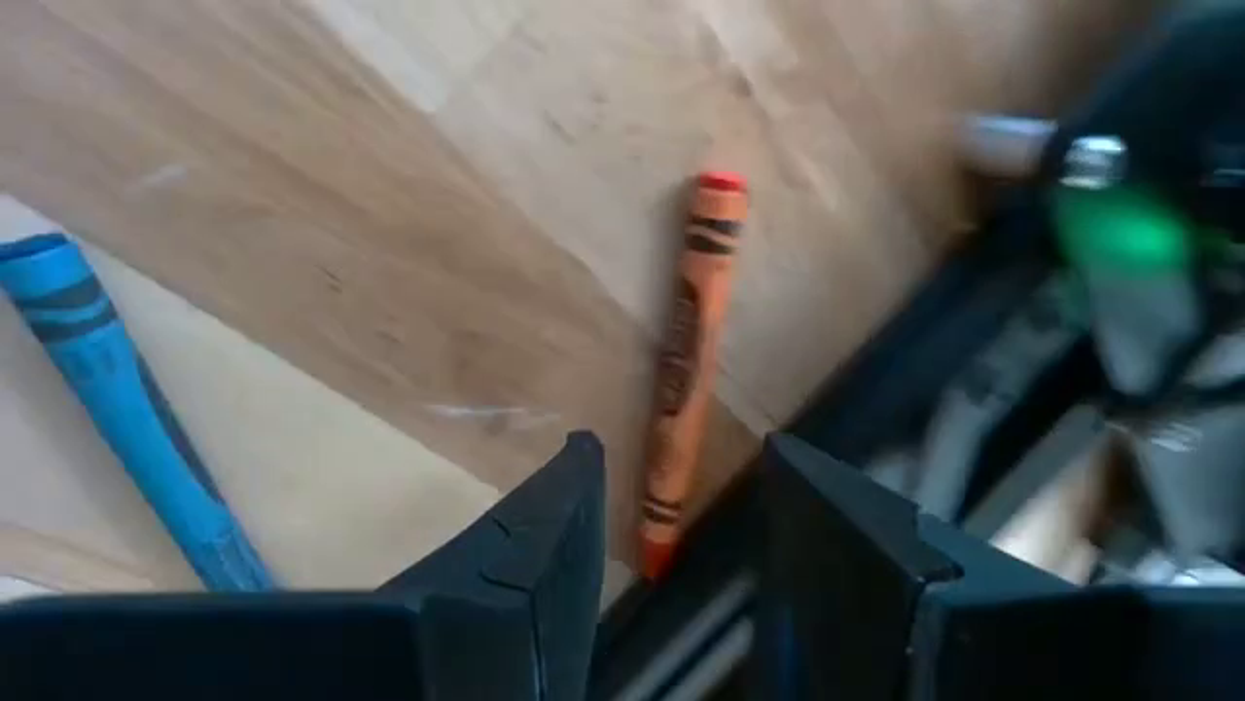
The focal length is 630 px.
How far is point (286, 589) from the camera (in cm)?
11.9
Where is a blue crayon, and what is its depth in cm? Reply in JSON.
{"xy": [119, 413], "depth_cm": 9.2}
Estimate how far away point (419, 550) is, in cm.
12.8
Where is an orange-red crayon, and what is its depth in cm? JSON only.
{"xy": [685, 370], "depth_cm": 13.1}
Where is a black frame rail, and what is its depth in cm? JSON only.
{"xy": [878, 421], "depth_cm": 14.3}
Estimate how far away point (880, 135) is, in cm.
13.2
